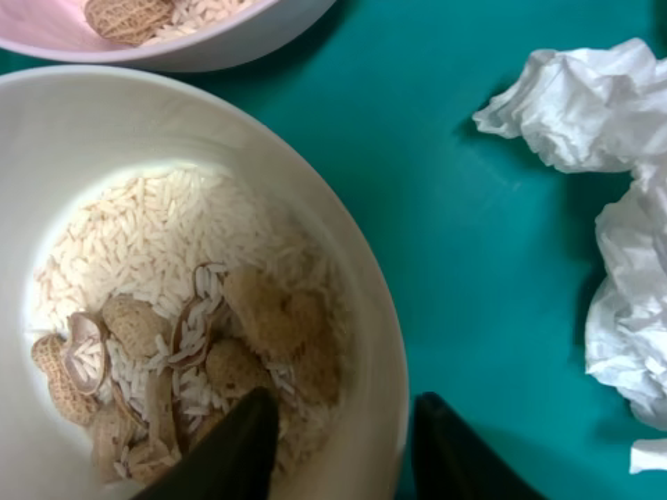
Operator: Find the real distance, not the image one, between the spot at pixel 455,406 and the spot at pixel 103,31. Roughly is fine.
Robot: Between the spot at pixel 455,406 and the spot at pixel 103,31, the distance is 0.13m.
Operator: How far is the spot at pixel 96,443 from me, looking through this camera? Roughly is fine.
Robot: The z-distance from the camera to the spot at pixel 96,443 is 0.12m.
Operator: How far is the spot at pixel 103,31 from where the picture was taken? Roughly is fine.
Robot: The depth of the spot at pixel 103,31 is 0.11m.
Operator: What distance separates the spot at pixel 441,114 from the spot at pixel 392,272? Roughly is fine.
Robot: The segment joining the spot at pixel 441,114 and the spot at pixel 392,272 has a length of 0.04m.
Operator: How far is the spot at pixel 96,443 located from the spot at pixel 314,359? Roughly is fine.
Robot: Going straight from the spot at pixel 96,443 to the spot at pixel 314,359 covers 0.07m.
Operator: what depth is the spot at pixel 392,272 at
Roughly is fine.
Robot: As far as I can tell, the spot at pixel 392,272 is 0.12m from the camera.
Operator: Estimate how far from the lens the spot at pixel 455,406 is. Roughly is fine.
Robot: The spot at pixel 455,406 lies at roughly 0.13m from the camera.
